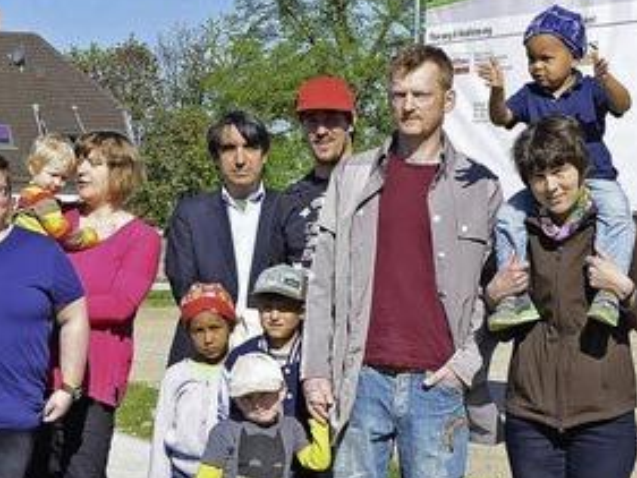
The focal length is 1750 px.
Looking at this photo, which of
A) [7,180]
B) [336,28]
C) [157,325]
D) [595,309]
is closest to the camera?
[595,309]

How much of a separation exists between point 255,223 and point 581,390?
162 centimetres

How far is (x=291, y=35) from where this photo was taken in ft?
193

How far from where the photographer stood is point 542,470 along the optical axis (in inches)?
226

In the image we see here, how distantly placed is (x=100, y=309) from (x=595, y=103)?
6.95ft

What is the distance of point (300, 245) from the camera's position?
21.8ft

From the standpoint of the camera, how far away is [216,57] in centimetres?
6146

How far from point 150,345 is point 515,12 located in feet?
44.0

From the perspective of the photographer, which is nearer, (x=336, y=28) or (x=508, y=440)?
(x=508, y=440)

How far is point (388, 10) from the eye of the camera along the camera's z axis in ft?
189

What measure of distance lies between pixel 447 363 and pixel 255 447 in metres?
0.74

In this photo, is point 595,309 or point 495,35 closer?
point 595,309

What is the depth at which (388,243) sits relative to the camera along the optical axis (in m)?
5.99

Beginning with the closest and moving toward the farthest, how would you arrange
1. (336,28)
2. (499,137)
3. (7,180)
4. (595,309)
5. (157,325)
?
(595,309) < (7,180) < (499,137) < (157,325) < (336,28)

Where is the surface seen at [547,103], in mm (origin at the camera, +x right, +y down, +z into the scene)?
(884, -525, 6789)

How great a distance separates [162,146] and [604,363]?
2248 inches

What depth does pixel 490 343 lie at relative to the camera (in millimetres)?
5953

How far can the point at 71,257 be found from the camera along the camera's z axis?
6.87 meters

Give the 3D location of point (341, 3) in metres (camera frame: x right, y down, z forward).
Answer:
(0.75, -7.84, 58.22)

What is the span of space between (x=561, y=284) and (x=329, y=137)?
1275 mm

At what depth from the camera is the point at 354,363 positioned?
5.98 m

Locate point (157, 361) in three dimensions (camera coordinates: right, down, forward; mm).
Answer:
(-2281, 1735, 24786)

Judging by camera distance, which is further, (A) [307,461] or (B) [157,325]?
(B) [157,325]
